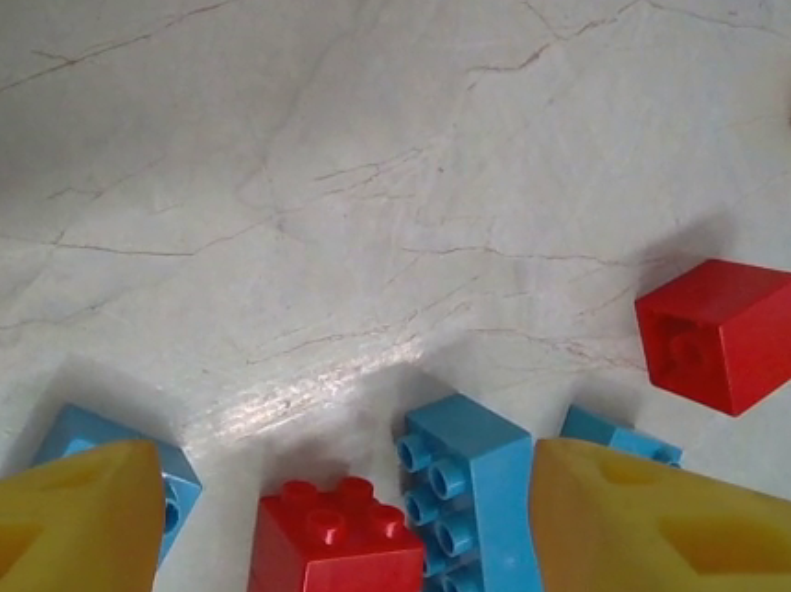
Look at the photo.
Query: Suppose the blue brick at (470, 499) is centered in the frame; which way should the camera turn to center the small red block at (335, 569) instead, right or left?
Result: Left.
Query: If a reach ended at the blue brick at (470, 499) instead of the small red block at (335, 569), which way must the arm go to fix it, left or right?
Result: Left.
